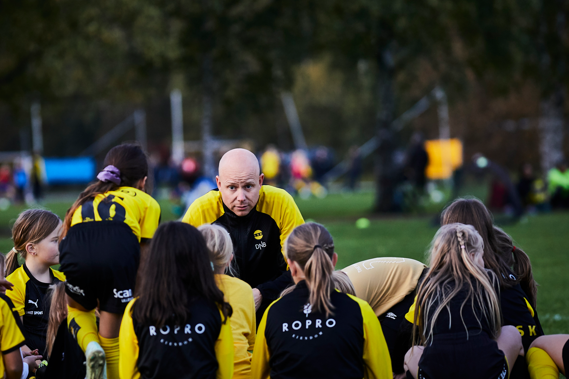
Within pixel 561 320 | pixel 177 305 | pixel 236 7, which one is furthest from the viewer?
pixel 236 7

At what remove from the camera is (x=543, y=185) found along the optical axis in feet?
147

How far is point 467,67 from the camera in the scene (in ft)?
161

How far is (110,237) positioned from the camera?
8833 millimetres

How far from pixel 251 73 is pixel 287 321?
145ft

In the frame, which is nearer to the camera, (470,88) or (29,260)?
(29,260)

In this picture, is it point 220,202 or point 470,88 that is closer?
point 220,202

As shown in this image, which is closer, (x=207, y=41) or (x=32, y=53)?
(x=32, y=53)

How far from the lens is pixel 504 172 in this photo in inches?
1401

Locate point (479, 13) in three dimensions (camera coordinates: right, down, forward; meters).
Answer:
(5.16, -4.66, 43.06)

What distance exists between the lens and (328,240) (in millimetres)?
8478

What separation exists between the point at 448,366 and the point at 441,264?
0.59 meters

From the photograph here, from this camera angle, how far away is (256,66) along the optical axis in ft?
168

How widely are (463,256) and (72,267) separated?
6.88 ft

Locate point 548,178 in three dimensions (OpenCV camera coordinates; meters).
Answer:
(7.13, -0.31, 44.18)

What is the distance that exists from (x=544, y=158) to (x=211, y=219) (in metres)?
41.9

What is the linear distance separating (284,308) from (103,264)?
105cm

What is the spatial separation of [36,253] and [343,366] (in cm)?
284

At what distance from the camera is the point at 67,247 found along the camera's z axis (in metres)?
8.88

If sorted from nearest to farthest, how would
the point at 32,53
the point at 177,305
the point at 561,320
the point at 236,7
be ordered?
the point at 177,305 → the point at 561,320 → the point at 32,53 → the point at 236,7

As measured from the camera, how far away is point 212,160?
54.7 metres

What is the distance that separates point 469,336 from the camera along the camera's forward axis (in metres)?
8.59

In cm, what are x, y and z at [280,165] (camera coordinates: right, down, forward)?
(-19, -116, 7839)
